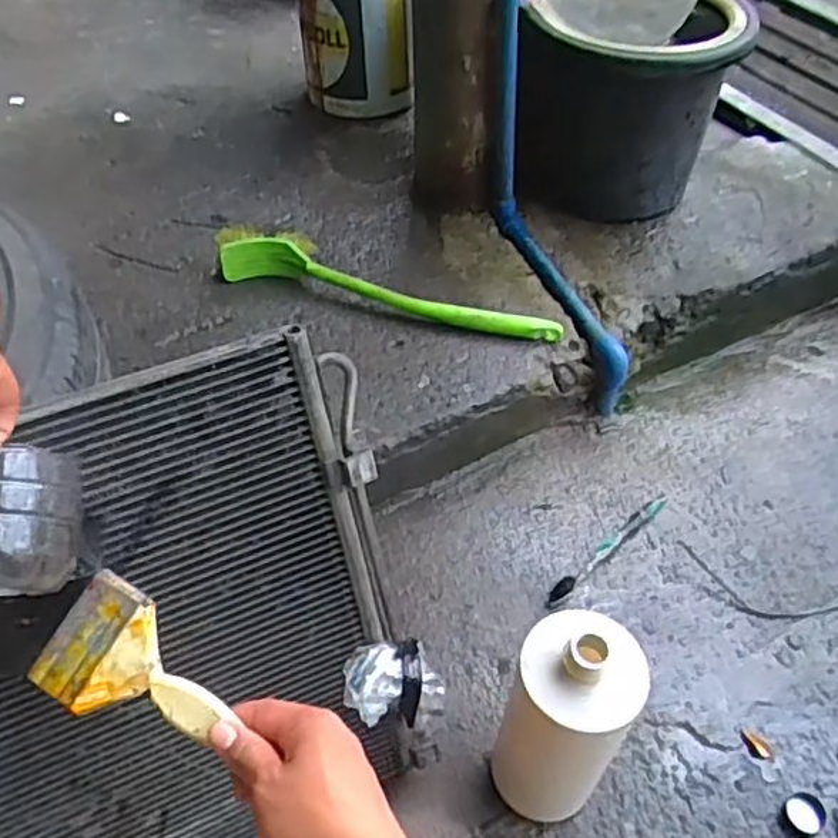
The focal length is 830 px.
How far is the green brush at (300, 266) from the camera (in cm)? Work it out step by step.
Edges: (219, 253), (559, 323)
Physical size parallel to the image plane: about 37.4 cm
Apparent size = sqrt((559 - 219)^2 + (323 - 253)^2) = 347 px
Distance = focal length * physical size / apparent size = 830 * 37.4 / 347 = 89.5 cm
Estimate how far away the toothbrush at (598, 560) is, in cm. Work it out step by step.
Edges: (545, 607), (662, 497)
Physical size parallel to the image plane: about 15.4 cm
Apparent size = sqrt((662 - 545)^2 + (607 - 497)^2) = 161 px
Distance = focal length * physical size / apparent size = 830 * 15.4 / 161 = 79.4 cm
